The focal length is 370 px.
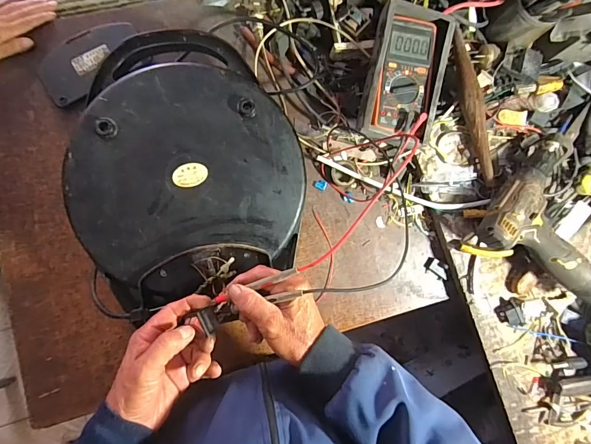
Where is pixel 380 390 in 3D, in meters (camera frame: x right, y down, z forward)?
(0.082, 0.160, 0.367)

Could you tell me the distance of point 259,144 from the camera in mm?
495

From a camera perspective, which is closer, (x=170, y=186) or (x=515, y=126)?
(x=170, y=186)

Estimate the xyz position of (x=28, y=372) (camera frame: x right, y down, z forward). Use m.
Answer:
(-0.387, 0.216, 0.556)

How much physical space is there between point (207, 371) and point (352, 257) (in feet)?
0.926

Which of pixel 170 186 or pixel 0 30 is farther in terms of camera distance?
pixel 0 30

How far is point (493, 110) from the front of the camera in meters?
0.598

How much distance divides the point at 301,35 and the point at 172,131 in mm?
288

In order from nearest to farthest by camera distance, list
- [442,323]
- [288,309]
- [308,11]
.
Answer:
[288,309] < [308,11] < [442,323]

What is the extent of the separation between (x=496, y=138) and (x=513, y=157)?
41 mm

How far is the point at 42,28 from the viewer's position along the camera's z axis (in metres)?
0.573

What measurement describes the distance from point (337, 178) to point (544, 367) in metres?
0.429

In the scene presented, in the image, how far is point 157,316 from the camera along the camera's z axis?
1.391 ft

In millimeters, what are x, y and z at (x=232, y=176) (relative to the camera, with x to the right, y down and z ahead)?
(-83, -62, 487)

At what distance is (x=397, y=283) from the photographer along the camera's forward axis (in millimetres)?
606

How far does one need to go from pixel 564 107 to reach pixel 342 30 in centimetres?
39.6

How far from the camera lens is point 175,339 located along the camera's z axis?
39.1cm

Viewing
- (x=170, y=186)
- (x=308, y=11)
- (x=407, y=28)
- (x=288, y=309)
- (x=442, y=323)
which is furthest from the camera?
(x=442, y=323)

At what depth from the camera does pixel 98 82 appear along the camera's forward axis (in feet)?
1.654

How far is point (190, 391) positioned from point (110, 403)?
0.298 ft

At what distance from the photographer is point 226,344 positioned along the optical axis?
23.13 inches

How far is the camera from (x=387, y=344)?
4.697ft

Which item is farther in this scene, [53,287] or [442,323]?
[442,323]
